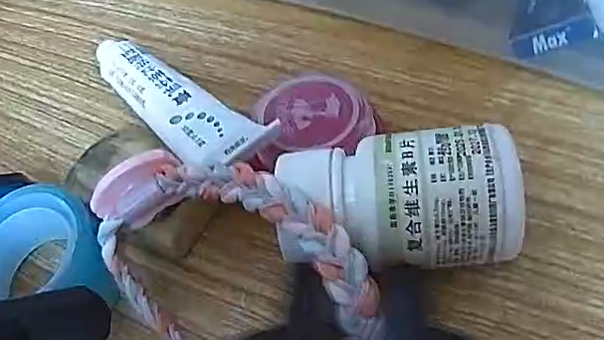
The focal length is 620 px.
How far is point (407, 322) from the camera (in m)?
0.098
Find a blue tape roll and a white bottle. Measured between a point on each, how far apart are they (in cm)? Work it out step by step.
Blue tape roll: pixel (34, 216), depth ≈ 13.4 cm
White bottle: pixel (432, 197), depth ≈ 11.4 cm
Offset across the image ≈ 9.1 cm
Depth offset = 13.4 - 11.4 = 2.0 cm
Straight-line distance = √(offset across the image² + depth offset²) = √(9.1² + 2.0²) = 9.3 cm
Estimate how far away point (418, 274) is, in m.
0.114
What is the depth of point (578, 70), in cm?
15.9
